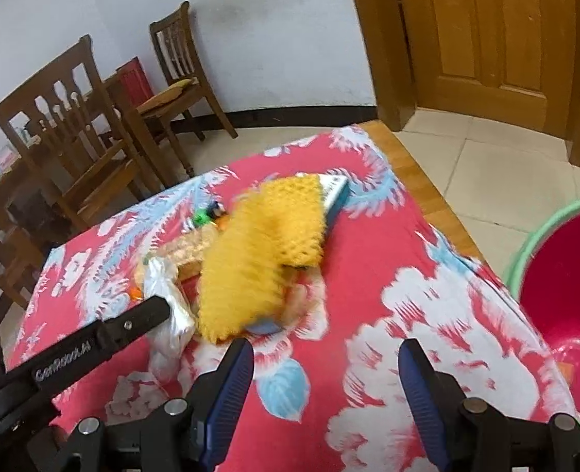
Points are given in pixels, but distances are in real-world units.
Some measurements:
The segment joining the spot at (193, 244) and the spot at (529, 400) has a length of 0.27 m.
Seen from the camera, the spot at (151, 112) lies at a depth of 1.51 m.
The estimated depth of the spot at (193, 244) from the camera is 0.27 m.
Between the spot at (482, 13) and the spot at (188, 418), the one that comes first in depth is the spot at (188, 418).
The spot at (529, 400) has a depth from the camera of 0.11 m.
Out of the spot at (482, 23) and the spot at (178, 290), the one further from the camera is the spot at (482, 23).
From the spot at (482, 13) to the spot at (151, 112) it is 1.66 m.
